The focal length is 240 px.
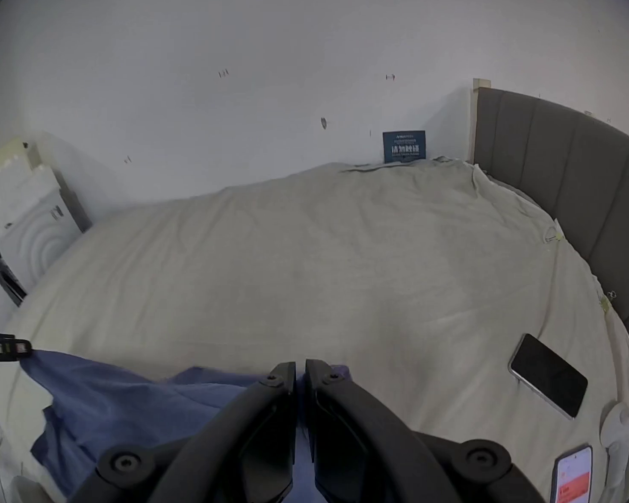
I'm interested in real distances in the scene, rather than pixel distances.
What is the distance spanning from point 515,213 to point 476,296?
12.40 inches

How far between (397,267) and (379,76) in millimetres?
734

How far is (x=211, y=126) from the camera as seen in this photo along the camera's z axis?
855mm

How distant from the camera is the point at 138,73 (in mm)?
672

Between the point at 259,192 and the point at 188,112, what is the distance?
49.3cm

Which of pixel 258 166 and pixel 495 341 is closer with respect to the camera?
pixel 495 341

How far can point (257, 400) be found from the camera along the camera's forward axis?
0.224ft

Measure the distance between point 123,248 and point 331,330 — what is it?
798mm

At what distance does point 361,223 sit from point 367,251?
103 millimetres

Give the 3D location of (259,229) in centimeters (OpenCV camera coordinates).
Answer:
(-14.1, -5.8, 61.4)

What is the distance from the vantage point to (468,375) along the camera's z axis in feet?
0.818

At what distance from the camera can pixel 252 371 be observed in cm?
31.4

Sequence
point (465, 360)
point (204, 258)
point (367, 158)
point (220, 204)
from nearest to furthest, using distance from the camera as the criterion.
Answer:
point (465, 360) → point (204, 258) → point (220, 204) → point (367, 158)

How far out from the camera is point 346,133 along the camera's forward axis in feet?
2.846

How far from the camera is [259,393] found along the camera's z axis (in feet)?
0.238

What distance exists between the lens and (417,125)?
81.7cm

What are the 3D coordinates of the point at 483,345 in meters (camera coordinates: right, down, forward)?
(0.240, 0.129, 0.272)

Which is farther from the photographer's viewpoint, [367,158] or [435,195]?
[367,158]

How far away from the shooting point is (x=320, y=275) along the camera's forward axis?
443mm

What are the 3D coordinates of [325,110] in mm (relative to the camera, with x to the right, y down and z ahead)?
(44, -529, 816)

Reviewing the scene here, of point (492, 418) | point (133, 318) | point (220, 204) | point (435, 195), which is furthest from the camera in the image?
point (220, 204)

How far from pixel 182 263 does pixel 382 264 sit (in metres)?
0.471

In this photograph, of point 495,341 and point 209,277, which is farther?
point 209,277
